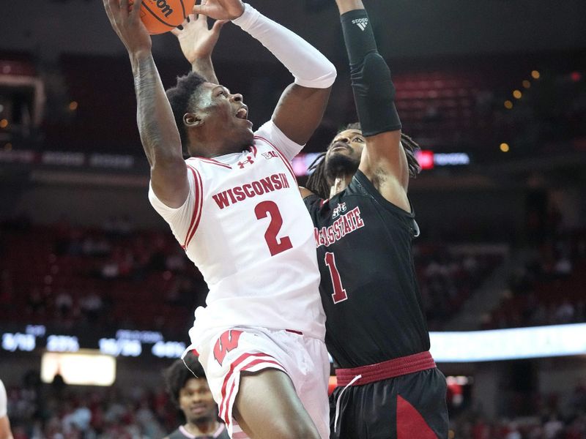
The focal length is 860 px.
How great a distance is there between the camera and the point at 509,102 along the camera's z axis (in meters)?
21.4

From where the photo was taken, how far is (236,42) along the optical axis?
22875 mm

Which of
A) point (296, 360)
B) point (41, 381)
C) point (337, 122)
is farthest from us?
point (337, 122)

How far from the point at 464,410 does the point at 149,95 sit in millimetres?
16101

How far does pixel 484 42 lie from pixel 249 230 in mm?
20641

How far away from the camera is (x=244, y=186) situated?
371cm

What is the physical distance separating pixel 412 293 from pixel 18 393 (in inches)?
579

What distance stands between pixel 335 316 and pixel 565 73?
1948cm

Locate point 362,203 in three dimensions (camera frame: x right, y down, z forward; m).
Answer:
(0.32, -0.07, 3.87)

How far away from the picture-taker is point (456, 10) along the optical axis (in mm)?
22953

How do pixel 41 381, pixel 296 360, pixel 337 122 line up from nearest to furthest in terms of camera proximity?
pixel 296 360 → pixel 41 381 → pixel 337 122

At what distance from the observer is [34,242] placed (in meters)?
20.7

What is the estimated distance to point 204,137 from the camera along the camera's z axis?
395 centimetres

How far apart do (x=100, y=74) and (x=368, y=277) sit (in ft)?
66.3

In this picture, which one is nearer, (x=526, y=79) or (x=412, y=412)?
(x=412, y=412)

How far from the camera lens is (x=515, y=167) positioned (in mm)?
20281

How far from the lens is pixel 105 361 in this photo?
19.5 m

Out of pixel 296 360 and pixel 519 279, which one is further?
pixel 519 279

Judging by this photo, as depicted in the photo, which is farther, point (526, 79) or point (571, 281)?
point (526, 79)

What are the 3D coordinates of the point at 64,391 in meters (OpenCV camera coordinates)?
(-4.75, 3.58, 17.77)

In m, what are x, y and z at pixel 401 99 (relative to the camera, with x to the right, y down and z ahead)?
(2.83, -3.13, 22.25)

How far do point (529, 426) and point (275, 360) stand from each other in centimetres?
1400

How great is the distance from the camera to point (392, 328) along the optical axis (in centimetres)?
368
